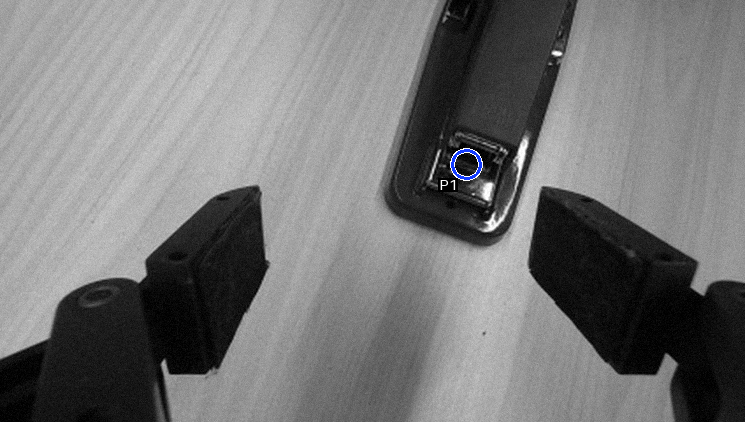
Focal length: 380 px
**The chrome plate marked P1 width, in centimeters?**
2.2 cm

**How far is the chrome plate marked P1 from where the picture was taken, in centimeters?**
13.8 cm

